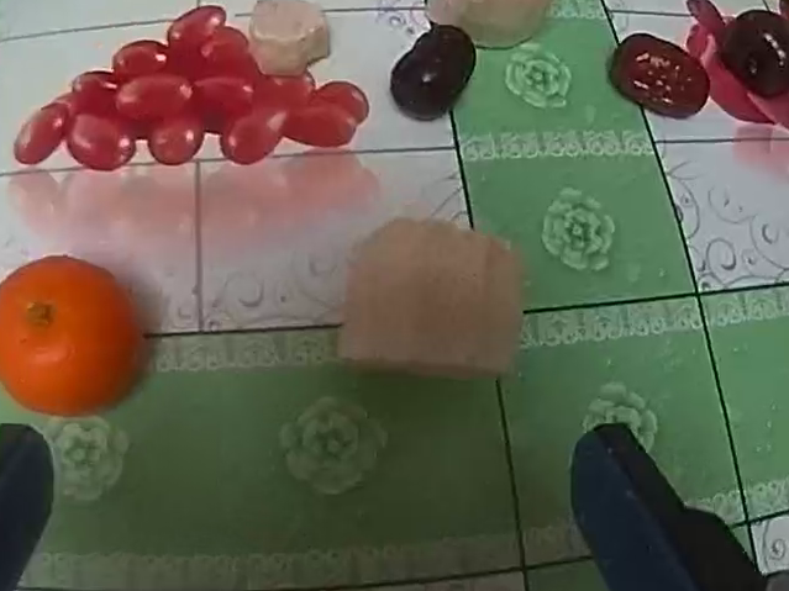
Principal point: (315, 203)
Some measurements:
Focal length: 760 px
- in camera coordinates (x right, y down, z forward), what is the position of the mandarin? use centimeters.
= (-5.0, 2.2, 14.8)
